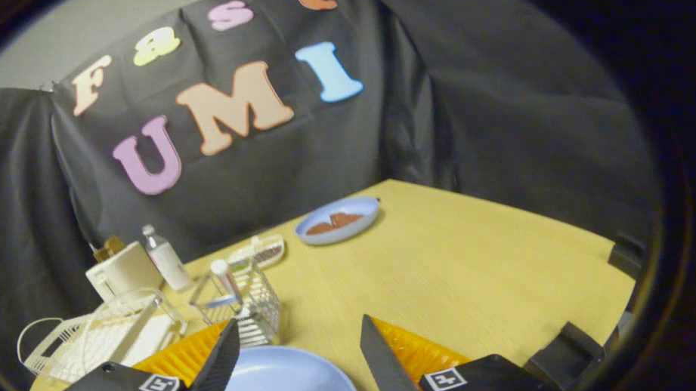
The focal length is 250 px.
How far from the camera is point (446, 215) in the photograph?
1.574 ft

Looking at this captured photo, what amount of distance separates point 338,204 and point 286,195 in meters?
0.303

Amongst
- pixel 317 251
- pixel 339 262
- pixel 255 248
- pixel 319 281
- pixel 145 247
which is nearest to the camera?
pixel 319 281

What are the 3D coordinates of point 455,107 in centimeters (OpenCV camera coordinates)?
(41.6, -38.8, 82.2)

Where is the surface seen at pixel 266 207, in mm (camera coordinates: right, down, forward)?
(-291, 45, 854)

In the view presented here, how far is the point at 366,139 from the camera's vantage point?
0.854 metres

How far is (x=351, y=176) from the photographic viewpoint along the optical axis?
871mm

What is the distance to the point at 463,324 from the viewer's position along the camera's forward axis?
19.9 centimetres

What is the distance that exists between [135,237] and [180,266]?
1.787ft

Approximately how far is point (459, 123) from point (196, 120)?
3.155 feet

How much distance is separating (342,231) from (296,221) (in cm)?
27.1

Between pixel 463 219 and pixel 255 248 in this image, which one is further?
pixel 255 248

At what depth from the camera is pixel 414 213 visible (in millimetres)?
537

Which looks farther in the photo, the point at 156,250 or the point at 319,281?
the point at 156,250

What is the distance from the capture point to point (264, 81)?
0.782 m

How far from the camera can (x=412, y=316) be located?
23.3 centimetres

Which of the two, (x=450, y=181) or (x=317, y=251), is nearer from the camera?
(x=317, y=251)

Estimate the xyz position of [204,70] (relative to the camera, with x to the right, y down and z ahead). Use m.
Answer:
(-0.504, -0.580, 0.716)

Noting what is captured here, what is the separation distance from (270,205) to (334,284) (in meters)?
0.590

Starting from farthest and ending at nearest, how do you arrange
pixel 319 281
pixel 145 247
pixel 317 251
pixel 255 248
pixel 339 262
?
pixel 145 247 → pixel 255 248 → pixel 317 251 → pixel 339 262 → pixel 319 281

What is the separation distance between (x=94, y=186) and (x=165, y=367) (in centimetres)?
114.1

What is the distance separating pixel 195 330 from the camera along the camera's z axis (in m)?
0.278

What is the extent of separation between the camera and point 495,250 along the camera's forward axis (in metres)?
0.310
